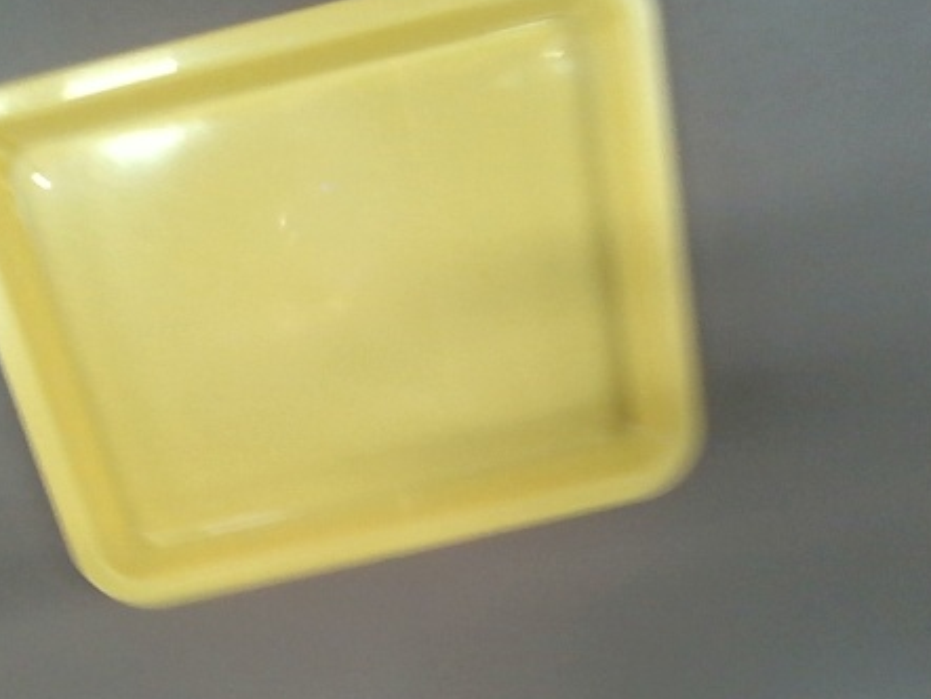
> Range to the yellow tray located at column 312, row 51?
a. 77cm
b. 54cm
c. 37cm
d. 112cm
c
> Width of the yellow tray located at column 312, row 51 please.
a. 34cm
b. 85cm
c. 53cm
a
